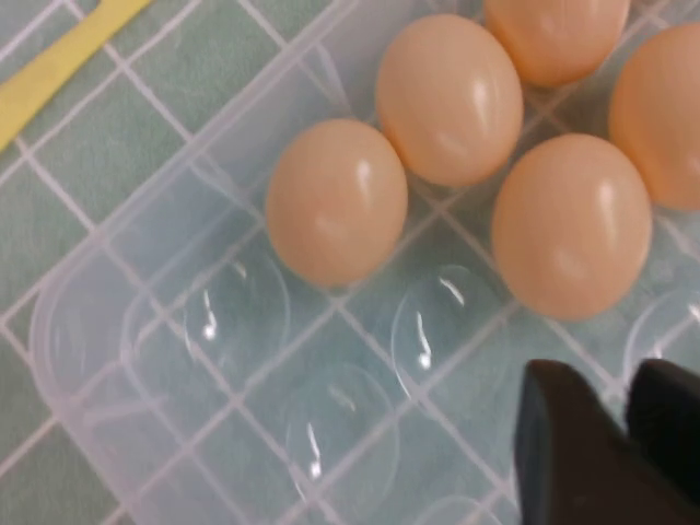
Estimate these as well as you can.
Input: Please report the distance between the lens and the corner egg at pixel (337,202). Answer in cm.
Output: 18.0
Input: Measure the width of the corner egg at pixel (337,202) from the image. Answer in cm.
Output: 4.1
